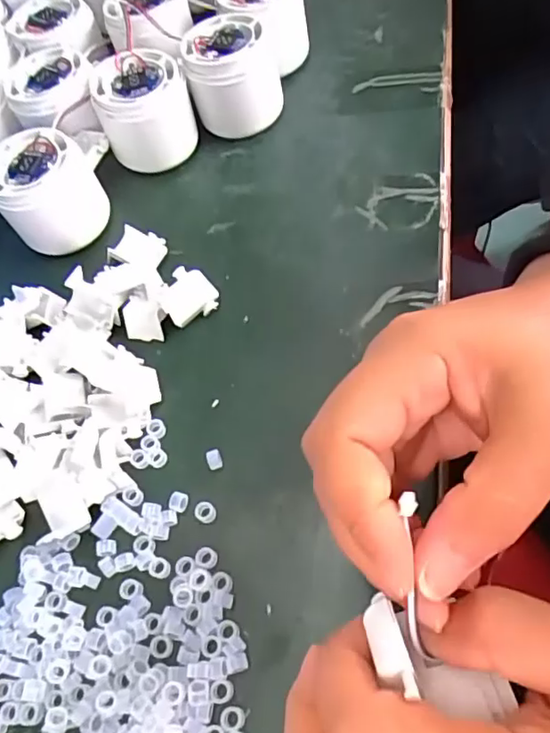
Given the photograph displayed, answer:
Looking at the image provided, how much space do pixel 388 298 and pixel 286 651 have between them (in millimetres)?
181

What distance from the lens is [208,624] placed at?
245 mm

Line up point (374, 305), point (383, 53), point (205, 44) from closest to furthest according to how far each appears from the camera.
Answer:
point (374, 305), point (205, 44), point (383, 53)

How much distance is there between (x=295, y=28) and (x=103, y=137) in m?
0.150

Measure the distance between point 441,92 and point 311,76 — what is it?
3.71 inches

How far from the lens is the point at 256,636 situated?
24.2cm

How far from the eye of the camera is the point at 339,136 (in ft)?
1.266

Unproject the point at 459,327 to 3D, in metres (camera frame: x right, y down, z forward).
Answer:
(0.056, -0.012, 0.176)

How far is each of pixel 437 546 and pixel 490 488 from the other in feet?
0.070

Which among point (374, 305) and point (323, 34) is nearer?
point (374, 305)

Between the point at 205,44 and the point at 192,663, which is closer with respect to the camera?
the point at 192,663

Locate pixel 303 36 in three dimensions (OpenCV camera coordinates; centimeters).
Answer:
(2.0, -22.6, 41.7)

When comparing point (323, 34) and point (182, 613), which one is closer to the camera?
point (182, 613)

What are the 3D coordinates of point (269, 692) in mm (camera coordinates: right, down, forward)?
(-2, 131, 232)

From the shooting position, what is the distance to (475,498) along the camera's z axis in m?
0.157

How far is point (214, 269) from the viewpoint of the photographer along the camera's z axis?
348 millimetres

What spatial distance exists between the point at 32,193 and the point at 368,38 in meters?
0.264

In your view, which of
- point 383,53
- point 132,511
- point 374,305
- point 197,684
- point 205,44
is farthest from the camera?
point 383,53

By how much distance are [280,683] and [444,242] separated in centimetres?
24.0

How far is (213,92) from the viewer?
0.371 m

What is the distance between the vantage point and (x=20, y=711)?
0.797ft

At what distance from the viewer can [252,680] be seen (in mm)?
235

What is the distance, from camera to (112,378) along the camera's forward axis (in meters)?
0.310
